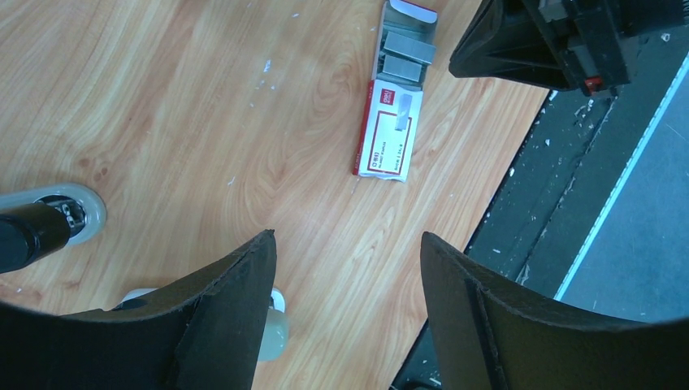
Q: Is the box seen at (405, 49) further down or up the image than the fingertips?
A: up
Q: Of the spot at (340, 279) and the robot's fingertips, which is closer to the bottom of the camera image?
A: the spot at (340, 279)
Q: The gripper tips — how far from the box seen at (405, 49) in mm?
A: 159
